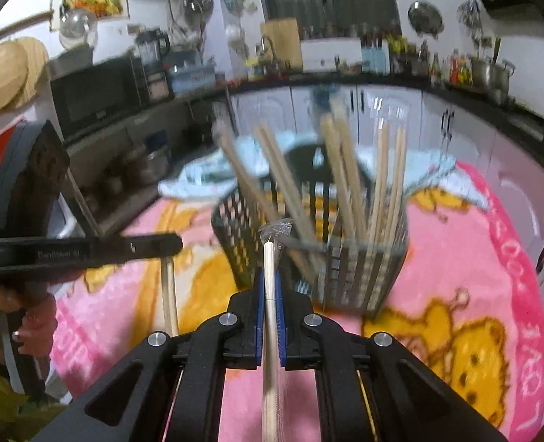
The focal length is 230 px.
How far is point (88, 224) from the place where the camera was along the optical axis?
0.675 m

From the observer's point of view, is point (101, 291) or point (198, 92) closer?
point (101, 291)

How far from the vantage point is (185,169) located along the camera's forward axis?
0.575 metres

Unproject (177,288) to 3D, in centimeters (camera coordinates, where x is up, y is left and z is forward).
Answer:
(-9.5, 13.3, 29.2)

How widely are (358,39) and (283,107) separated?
0.934m

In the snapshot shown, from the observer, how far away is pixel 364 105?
3.779 ft

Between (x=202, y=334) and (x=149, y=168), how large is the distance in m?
1.055

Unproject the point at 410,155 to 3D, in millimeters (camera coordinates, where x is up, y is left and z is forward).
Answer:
(174, -367, 506)

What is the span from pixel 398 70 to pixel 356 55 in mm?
352

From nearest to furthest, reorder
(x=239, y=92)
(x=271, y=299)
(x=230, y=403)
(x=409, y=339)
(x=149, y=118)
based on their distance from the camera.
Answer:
(x=271, y=299) → (x=230, y=403) → (x=409, y=339) → (x=149, y=118) → (x=239, y=92)

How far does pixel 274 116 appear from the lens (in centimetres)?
139.3

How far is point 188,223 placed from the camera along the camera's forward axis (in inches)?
16.47

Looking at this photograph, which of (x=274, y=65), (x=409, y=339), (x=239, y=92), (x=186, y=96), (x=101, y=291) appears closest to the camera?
(x=409, y=339)

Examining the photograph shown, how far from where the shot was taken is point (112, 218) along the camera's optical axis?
79.2 cm

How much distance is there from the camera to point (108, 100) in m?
0.625

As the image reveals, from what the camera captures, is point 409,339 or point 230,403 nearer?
point 230,403

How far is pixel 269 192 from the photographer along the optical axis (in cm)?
25.8

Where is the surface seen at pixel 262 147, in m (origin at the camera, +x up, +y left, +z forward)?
(0.069, 0.009, 0.205)

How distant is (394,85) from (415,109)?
0.188 m

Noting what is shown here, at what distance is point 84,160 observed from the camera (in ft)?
2.780

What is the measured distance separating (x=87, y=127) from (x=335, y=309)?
0.942m

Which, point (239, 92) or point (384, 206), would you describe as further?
point (239, 92)

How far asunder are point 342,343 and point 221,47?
1.976 meters
